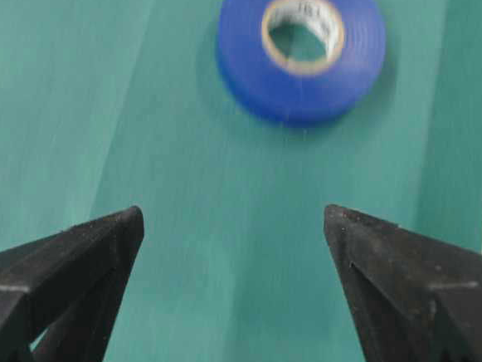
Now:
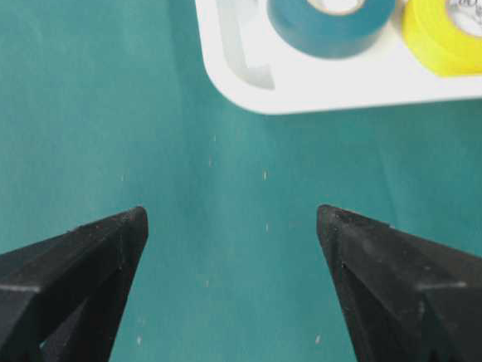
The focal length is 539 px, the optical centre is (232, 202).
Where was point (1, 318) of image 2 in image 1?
on the gripper
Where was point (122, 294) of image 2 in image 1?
on the gripper
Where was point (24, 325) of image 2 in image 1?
on the gripper
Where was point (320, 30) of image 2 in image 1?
out of view
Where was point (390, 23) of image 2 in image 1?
out of view
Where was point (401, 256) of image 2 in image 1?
on the gripper
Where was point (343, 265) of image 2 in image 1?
on the gripper
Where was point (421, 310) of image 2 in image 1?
on the gripper
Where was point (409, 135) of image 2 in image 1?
out of view
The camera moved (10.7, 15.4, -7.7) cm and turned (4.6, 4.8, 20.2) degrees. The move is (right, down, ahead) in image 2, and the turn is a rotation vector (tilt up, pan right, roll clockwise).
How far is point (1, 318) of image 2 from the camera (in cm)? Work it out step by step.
Same point in image 1: it moves with the camera, so can't triangulate
Depth ≈ 8.1 cm
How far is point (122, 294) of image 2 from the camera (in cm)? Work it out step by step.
Same point in image 1: it moves with the camera, so can't triangulate
Depth ≈ 13.5 cm
